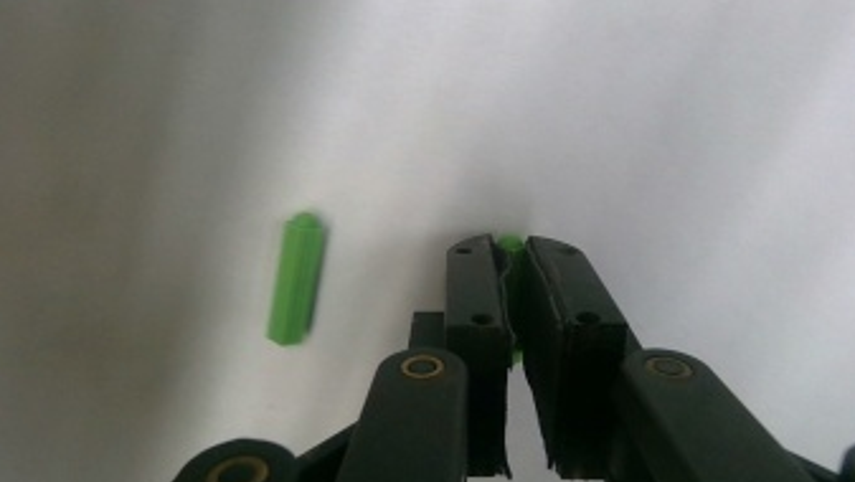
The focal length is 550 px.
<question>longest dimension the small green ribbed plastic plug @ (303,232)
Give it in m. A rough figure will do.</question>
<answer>0.03 m.</answer>
